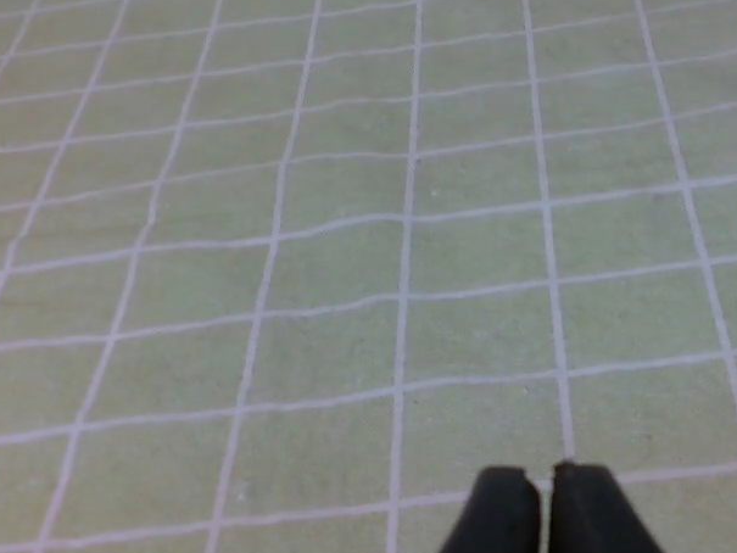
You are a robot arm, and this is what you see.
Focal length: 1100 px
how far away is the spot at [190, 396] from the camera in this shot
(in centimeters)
38 cm
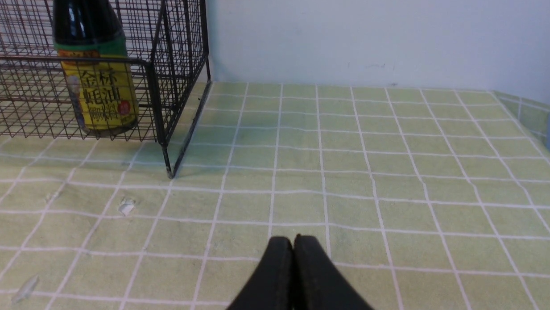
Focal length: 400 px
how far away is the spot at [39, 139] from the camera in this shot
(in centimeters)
45 cm
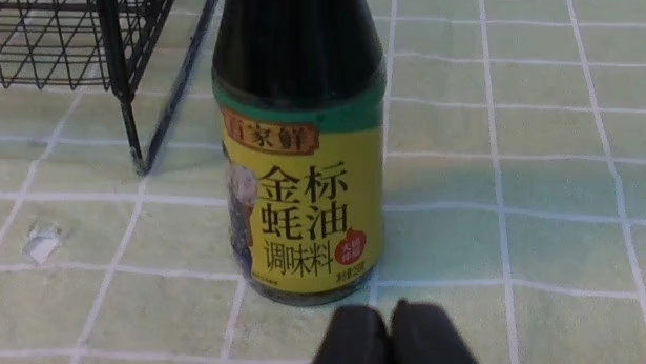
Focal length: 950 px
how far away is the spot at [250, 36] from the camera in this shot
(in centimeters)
29 cm
